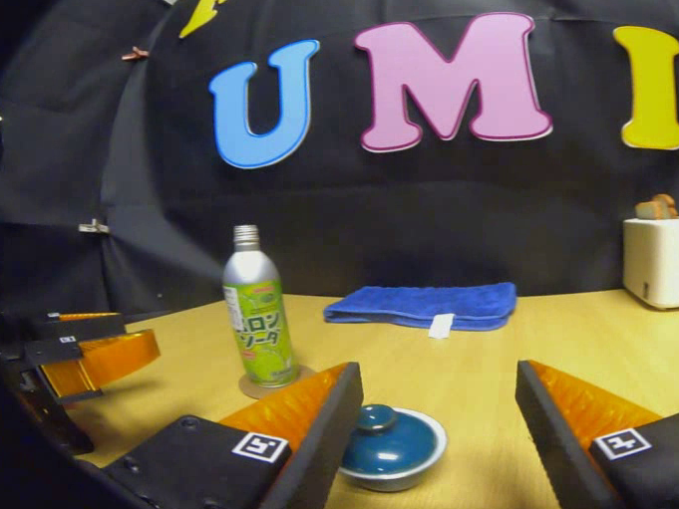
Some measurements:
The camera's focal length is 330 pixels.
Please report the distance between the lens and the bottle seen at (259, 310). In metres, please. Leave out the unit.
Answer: 0.327
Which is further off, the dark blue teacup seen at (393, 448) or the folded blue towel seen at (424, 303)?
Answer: folded blue towel
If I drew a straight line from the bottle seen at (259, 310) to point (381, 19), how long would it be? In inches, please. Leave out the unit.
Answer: 25.7
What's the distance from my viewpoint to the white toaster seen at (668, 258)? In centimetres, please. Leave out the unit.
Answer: 27.9
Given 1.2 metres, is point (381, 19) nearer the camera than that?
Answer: Yes.
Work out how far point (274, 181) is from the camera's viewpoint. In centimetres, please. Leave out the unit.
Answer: 72.6
